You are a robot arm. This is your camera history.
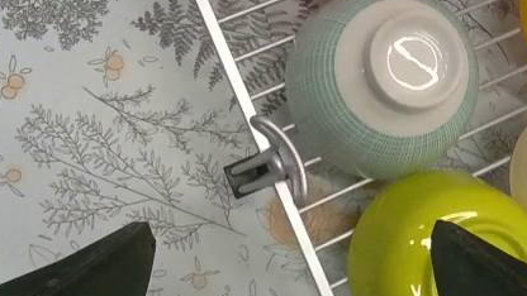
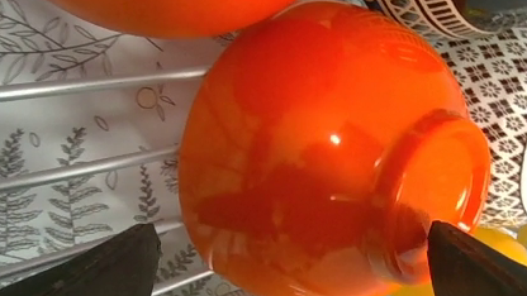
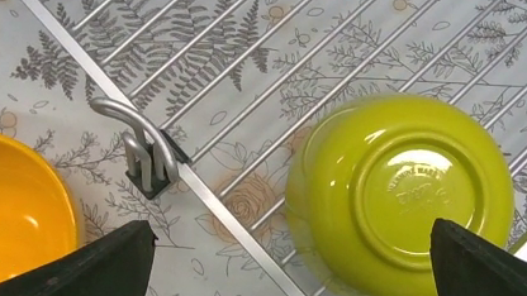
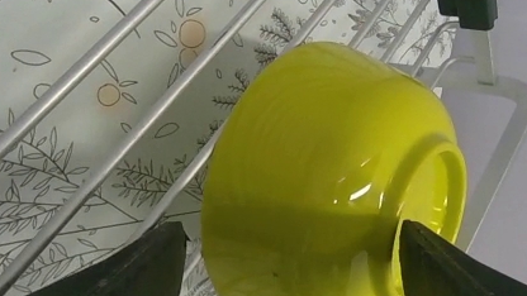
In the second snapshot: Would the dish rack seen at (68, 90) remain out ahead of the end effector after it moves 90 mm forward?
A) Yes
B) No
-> B
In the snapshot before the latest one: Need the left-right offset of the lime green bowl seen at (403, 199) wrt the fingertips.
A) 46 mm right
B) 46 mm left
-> A
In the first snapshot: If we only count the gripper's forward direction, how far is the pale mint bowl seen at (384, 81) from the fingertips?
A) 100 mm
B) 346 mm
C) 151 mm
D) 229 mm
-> A
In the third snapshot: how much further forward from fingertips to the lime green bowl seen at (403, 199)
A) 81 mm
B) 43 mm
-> B
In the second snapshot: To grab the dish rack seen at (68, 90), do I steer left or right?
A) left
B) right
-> A
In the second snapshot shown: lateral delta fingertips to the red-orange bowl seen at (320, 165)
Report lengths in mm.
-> 8 mm right.
